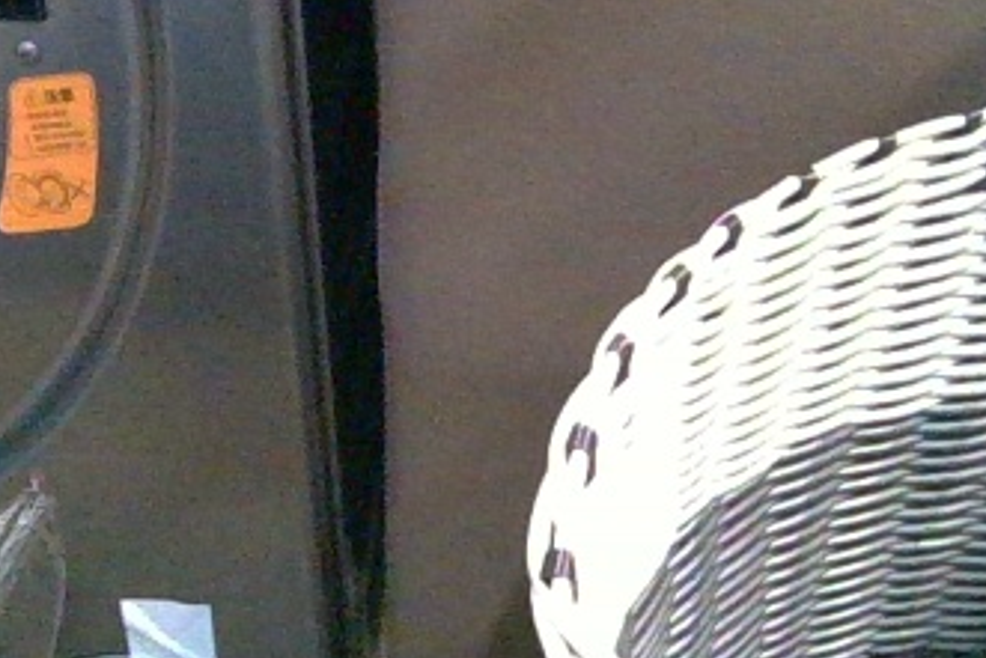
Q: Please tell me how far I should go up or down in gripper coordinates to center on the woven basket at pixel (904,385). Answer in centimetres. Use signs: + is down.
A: 17.8
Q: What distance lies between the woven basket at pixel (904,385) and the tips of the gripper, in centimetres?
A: 35.1
